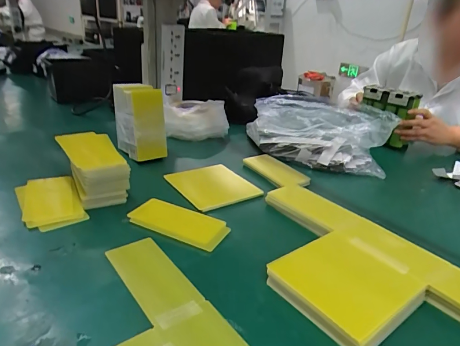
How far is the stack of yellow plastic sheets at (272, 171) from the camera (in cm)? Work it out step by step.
Endpoints: (249, 157), (302, 186)
Physical size ≈ 13.0 cm
Size in pixels = √((302 - 249)² + (186 - 157)²) = 60 px
Focal length ≈ 350 px
Distance = focal length × physical size / size in pixels = 350 × 13.0 / 60 = 75.8 cm
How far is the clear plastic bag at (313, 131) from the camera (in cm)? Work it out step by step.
Endpoints: (248, 123), (385, 143)
Physical size ≈ 33.4 cm
Size in pixels = √((385 - 248)² + (143 - 123)²) = 138 px
Distance = focal length × physical size / size in pixels = 350 × 33.4 / 138 = 84.7 cm
